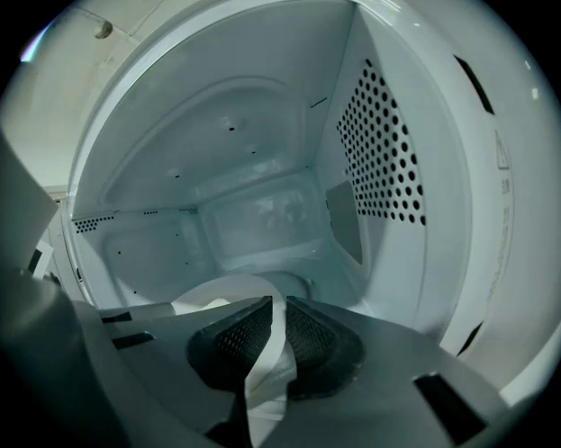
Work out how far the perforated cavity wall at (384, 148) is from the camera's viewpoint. 4.5 centimetres
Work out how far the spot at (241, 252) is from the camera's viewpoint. 31.3 centimetres
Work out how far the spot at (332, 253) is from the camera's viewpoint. 24.3 centimetres
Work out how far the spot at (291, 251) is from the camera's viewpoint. 29.5 centimetres
